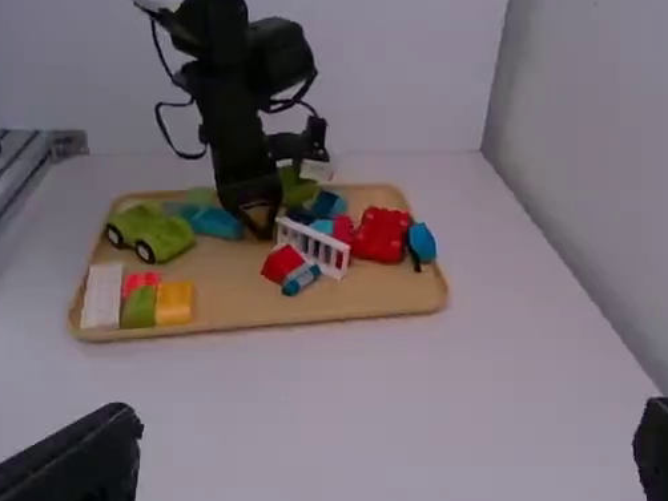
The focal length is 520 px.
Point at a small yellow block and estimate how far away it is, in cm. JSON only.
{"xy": [174, 302], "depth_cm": 50.2}
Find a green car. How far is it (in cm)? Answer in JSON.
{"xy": [160, 238], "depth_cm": 57.9}
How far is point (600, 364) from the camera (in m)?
0.51
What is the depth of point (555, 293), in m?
0.60
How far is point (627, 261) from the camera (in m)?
0.57
